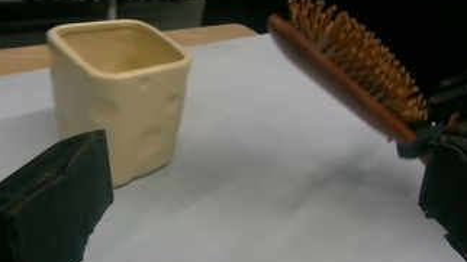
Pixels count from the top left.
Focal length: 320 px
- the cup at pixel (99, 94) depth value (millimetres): 203
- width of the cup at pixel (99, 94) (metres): 0.10
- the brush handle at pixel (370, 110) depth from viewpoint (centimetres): 22
